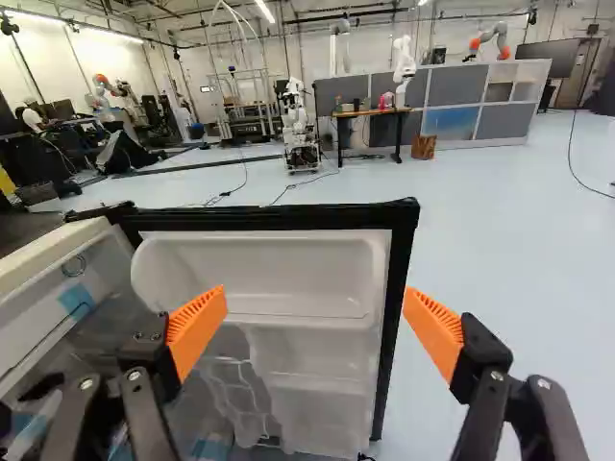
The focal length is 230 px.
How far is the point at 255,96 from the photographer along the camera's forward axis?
251.71 inches

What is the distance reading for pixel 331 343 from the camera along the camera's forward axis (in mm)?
422

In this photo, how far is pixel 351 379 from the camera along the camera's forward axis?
47.8cm

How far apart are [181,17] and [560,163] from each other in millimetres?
9382

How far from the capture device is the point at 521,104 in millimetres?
3402

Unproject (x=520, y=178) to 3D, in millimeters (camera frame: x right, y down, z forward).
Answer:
(2291, -709, 2552)

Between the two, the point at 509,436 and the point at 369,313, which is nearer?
the point at 369,313

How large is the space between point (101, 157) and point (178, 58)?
5.072 meters

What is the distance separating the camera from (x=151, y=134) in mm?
6352

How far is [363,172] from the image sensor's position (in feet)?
10.428

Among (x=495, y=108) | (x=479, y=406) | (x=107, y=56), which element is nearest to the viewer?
(x=479, y=406)

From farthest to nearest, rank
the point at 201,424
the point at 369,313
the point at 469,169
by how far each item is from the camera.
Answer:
the point at 469,169 > the point at 201,424 > the point at 369,313

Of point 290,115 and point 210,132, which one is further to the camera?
point 210,132

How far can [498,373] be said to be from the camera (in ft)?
0.350

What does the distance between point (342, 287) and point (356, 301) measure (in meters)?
0.031

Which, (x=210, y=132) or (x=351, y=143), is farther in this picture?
(x=210, y=132)

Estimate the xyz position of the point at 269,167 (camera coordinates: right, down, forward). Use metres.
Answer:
(-0.797, -1.220, 3.812)

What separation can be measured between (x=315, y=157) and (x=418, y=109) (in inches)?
69.02

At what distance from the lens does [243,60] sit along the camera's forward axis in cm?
676.0

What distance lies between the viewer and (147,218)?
0.355 m

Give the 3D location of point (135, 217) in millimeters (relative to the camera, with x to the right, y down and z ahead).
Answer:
(-287, -37, 357)

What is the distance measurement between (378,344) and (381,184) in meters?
2.535

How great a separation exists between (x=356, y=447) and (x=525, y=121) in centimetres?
494.2
